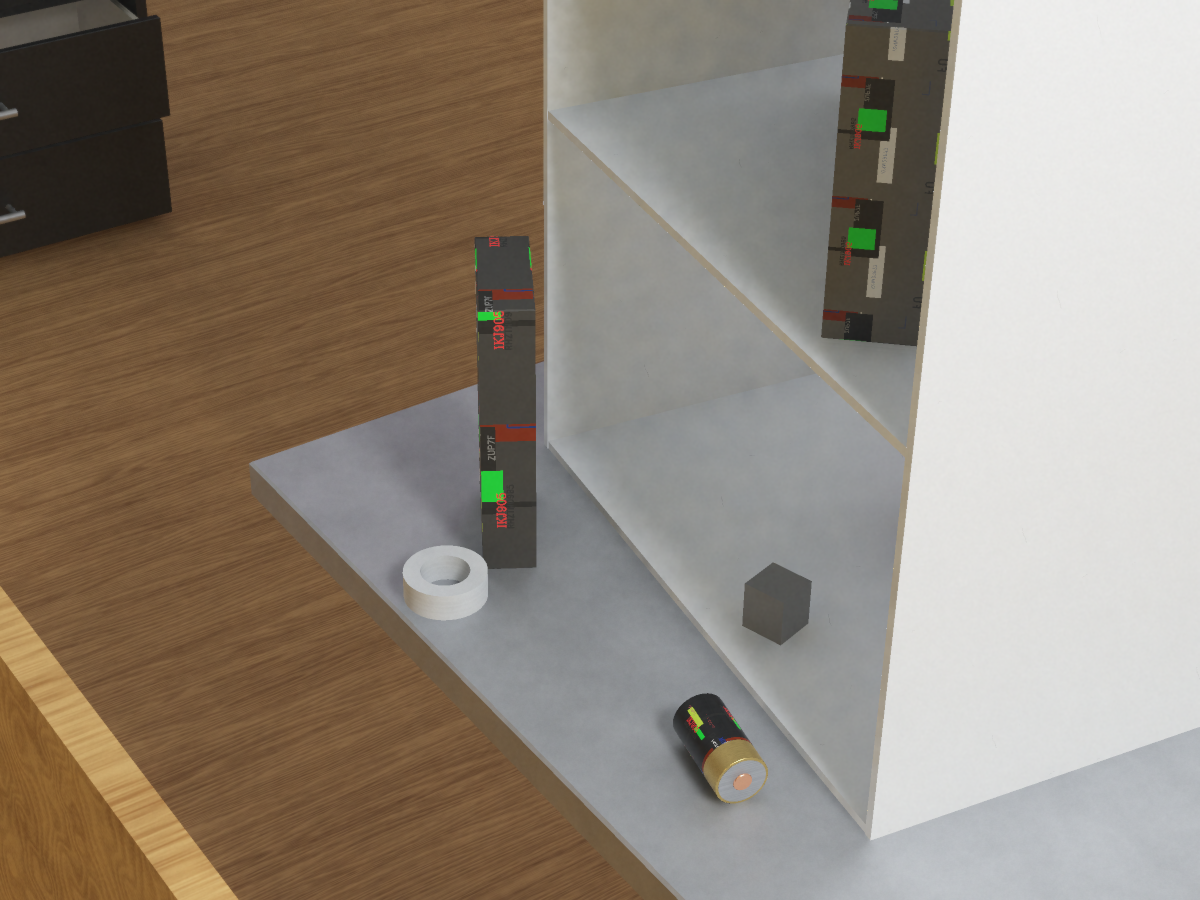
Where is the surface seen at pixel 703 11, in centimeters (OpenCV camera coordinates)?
(6.7, -28.4, 143.2)

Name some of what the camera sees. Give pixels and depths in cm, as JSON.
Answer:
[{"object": "battery", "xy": [720, 748], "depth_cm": 125.4}, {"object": "block", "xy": [776, 603], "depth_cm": 135.8}]

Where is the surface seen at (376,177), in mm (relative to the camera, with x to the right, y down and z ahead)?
(-327, -398, 3231)

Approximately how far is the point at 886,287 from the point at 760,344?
439 mm

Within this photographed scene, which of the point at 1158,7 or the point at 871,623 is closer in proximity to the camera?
the point at 1158,7

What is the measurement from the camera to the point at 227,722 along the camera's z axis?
2.224 meters

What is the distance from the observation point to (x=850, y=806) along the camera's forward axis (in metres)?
1.252

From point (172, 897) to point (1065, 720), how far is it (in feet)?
1.894

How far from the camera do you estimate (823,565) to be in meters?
1.442

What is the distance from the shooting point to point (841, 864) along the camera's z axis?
48.12 inches

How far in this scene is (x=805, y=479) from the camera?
1.524 m

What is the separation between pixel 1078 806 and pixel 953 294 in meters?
0.366

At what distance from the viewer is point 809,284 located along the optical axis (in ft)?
4.051

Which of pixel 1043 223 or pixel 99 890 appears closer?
pixel 99 890

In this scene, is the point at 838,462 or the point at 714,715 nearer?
the point at 714,715

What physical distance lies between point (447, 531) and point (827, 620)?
0.265 meters

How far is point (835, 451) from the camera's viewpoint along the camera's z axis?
1.553 m

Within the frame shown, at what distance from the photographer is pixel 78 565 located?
243.9cm
